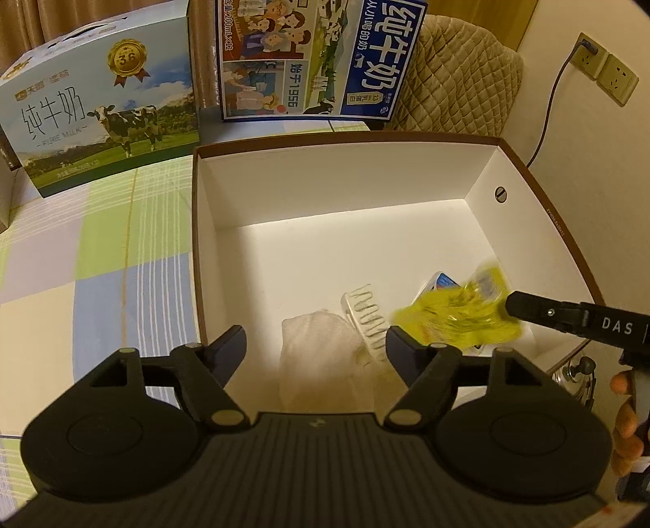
(1) What depth would a depth sensor at the camera report for the surface at 59,272?
Solution: 0.262 m
(2) Report the depth value at the surface at 79,235.
Solution: 0.290 m
(3) Can you tell how far the surface at 541,377 is from the camera?
Solution: 0.067 m
(4) Would the surface at 165,343 be more than 0.1 m from the camera in this shot? Reply YES or NO.
Solution: YES
(5) How far away from the viewer does the surface at 369,203 sit?
Solution: 0.349 m
(6) Find the real distance, not the image one, between the surface at 237,305 and the surface at 369,203.
Solution: 0.188 m
(7) Estimate, in the real 3D scene, the distance from the surface at 541,377 to the surface at 79,235.
Solution: 0.432 m
